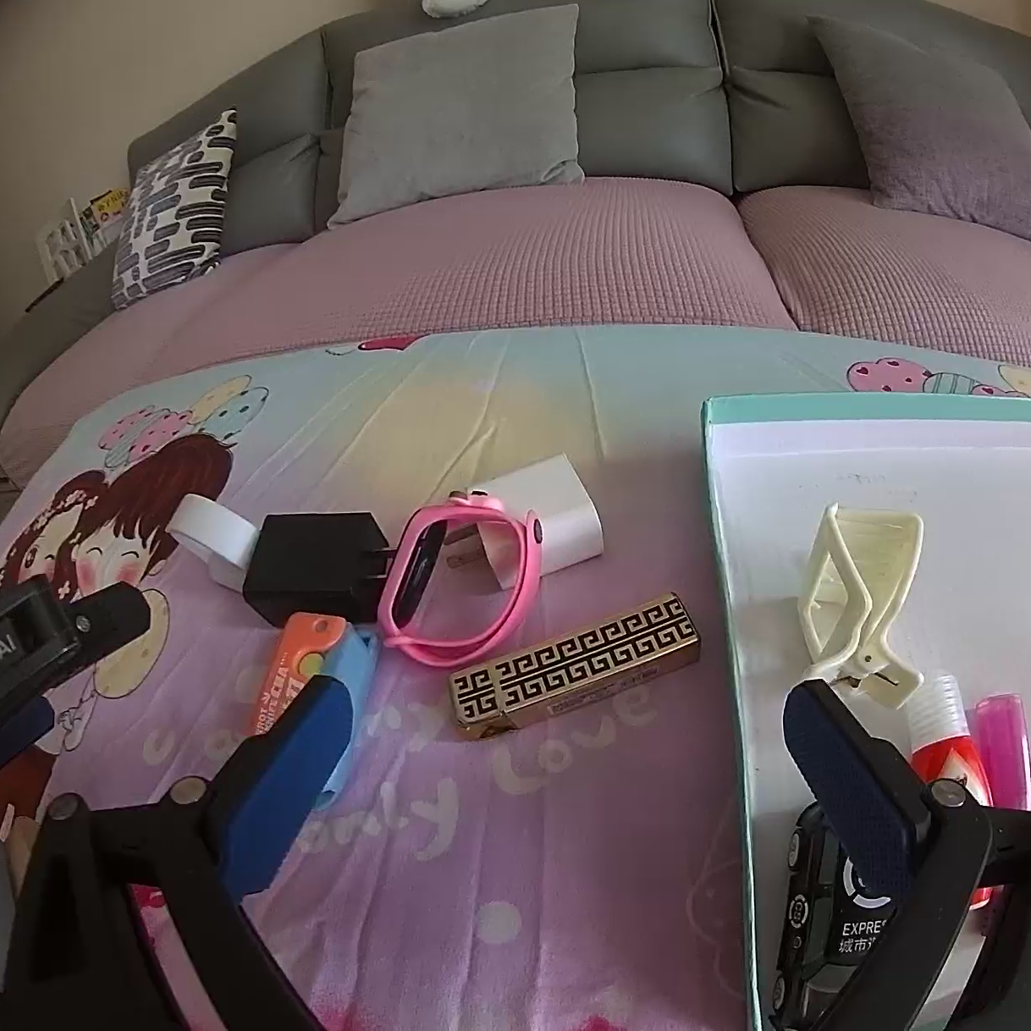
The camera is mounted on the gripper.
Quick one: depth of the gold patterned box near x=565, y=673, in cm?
Roughly 15.4 cm
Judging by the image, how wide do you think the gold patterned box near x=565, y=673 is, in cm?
Roughly 2.3 cm
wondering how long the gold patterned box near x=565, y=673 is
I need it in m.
Roughly 0.078 m
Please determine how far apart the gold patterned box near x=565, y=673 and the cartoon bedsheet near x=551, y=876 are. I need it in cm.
Roughly 6.3 cm
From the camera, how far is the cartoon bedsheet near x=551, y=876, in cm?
Roughly 12.5 cm
